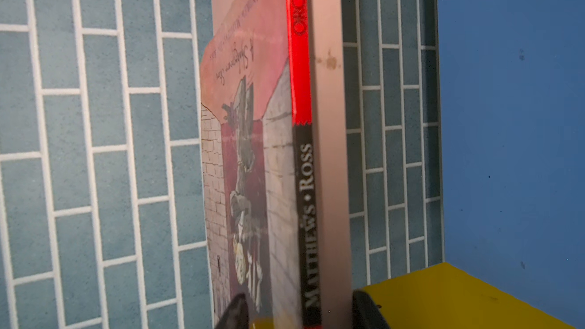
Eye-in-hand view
[request] how far do I still have to push forward to be even with the cover @ (256, 64)
Options: 2.3 inches | 1.5 inches | 1.0 inches
[reply] 1.0 inches
[request] Does the cover @ (256, 64) appear on the right-hand side relative to the gripper?
Options: No | Yes
[reply] No
[request] To have my jaws aim straight at the cover @ (256, 64), which way in my camera view: up or down?
Options: up | down
[reply] up
